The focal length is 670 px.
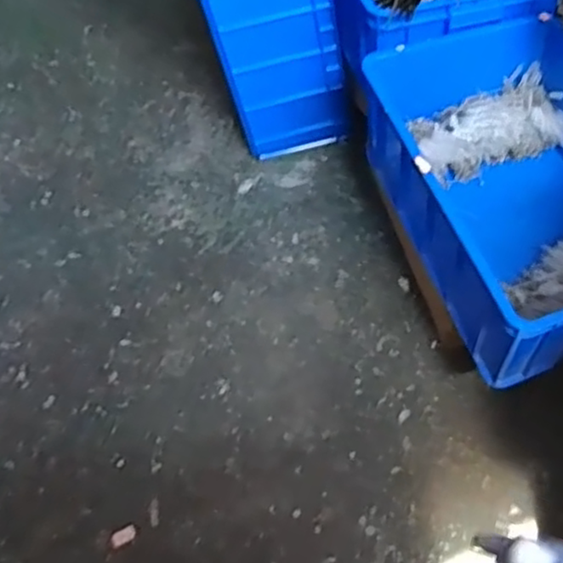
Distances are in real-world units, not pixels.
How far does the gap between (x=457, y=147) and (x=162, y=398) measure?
2.355 feet

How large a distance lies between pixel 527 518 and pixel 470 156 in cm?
66.2

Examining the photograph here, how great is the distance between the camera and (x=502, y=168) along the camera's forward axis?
4.208ft

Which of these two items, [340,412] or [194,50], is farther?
[194,50]

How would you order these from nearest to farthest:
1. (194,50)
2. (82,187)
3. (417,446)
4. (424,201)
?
(424,201), (417,446), (82,187), (194,50)

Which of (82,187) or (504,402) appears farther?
(82,187)

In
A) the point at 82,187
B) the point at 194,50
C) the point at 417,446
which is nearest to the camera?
the point at 417,446

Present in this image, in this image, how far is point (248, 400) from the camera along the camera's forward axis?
1.329 metres

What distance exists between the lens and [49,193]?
1626 mm

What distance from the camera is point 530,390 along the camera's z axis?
129.5 centimetres

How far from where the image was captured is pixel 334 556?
116.9cm

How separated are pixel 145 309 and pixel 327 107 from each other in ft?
1.902

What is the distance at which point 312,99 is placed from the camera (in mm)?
1487

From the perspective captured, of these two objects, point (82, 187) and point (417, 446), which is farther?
point (82, 187)

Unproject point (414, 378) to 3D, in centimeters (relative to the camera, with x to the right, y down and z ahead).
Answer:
(26.7, 18.8, 130.5)

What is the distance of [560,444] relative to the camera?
1.216 meters

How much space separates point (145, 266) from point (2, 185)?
381mm

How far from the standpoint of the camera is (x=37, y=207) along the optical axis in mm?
1605

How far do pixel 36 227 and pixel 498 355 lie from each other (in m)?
1.037

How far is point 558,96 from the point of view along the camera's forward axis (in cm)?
120.1

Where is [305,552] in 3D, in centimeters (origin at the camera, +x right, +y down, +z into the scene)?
(5.3, 45.4, 118.1)

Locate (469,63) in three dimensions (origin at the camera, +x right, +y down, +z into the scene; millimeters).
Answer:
(354, -412, 1205)

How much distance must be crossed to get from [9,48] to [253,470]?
4.179 feet
